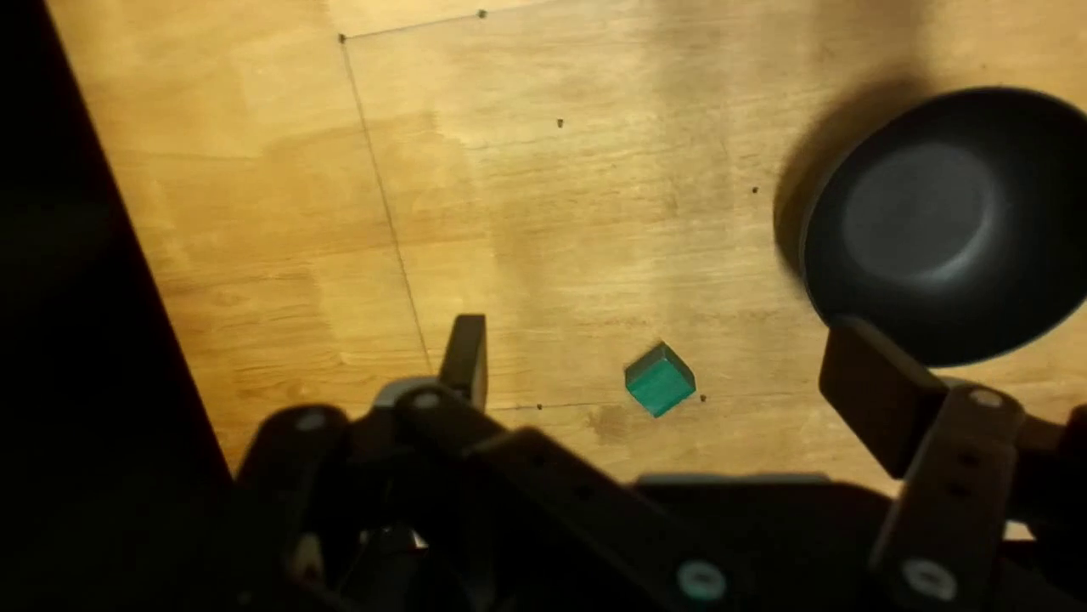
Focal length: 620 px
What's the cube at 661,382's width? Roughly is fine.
2 inches.
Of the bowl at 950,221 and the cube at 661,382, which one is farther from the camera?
The cube.
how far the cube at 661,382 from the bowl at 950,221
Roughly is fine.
10 inches.
